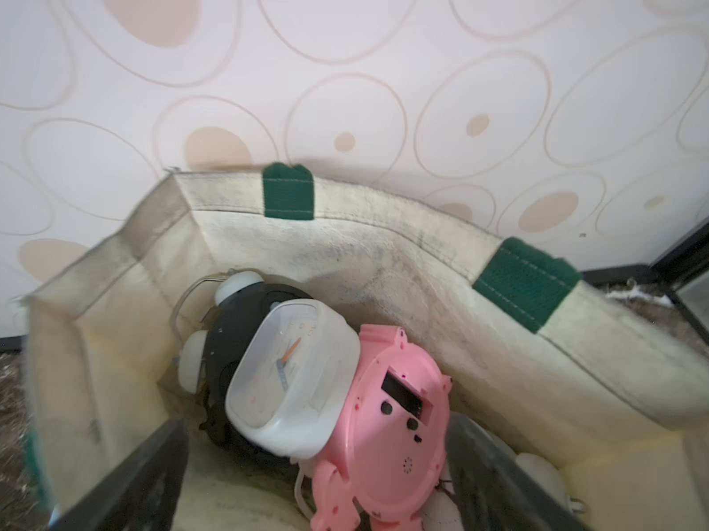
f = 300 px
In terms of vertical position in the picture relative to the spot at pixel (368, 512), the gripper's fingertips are further up.
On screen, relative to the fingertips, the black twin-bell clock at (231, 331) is higher.
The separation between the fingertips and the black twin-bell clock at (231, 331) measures 6.7 in.
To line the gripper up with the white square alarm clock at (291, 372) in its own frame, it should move 0.6 in to the left and 2.0 in down.
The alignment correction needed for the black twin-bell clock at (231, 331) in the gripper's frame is 2.8 in to the left and 2.8 in down.
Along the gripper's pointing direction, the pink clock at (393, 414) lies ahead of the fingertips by 3.1 in.
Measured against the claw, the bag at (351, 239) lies right.
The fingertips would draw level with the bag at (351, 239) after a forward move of 6.2 in.
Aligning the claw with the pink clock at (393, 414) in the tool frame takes 2.1 in to the right and 3.6 in down.
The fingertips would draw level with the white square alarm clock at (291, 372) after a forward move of 2.9 in.
